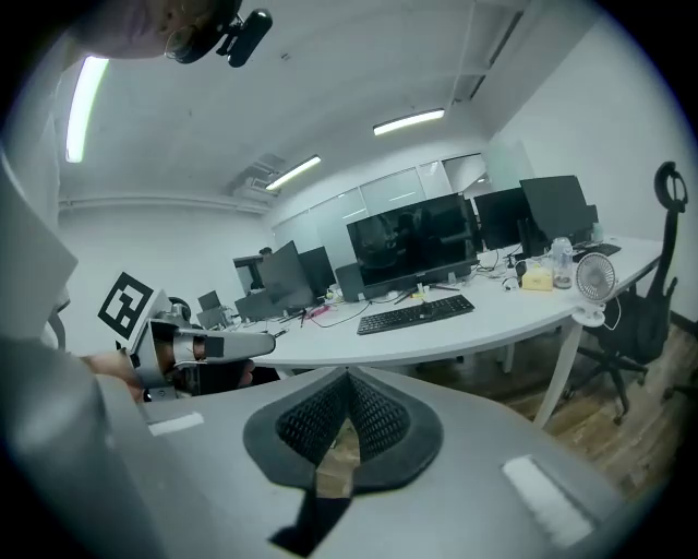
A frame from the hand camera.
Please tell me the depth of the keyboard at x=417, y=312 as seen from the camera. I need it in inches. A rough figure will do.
About 24 inches
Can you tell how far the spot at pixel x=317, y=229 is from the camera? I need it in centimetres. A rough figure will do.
About 360 centimetres
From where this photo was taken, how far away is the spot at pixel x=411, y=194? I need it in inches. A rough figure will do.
About 116 inches
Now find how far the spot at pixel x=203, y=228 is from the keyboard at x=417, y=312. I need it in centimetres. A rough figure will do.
About 380 centimetres
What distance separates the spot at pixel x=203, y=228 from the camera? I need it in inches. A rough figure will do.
About 98 inches
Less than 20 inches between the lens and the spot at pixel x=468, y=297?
No
